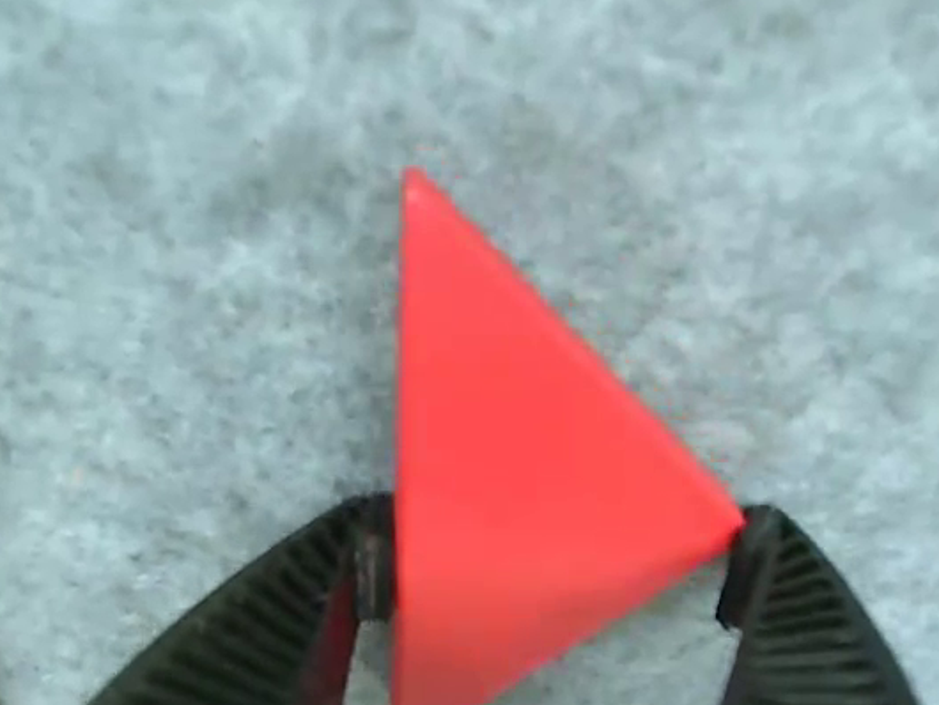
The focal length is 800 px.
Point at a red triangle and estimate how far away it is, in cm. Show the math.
Pixel: (551, 503)
Opposite edges: (398, 463), (705, 470)
Apparent span = √((705 - 398)² + (470 - 463)²) = 307 px
Physical span ≈ 4.1 cm
Depth = focal length · physical span / apparent span = 800 · 4.1 / 307 = 10.7 cm
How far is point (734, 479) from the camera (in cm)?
11.0
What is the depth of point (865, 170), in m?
0.088
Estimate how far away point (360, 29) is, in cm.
8.2
